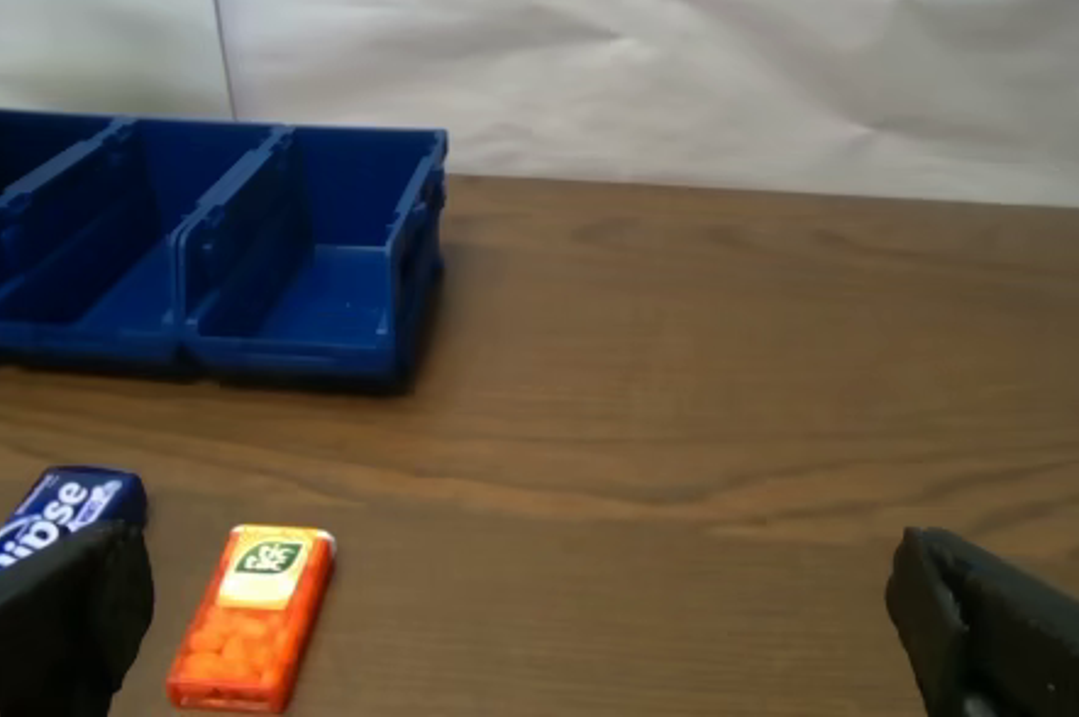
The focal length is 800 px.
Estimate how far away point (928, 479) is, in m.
0.347
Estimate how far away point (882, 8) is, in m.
0.531
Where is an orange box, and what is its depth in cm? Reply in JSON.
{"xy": [235, 664], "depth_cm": 25.1}
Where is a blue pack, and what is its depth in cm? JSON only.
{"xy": [79, 496], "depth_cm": 29.6}
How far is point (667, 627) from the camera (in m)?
0.281
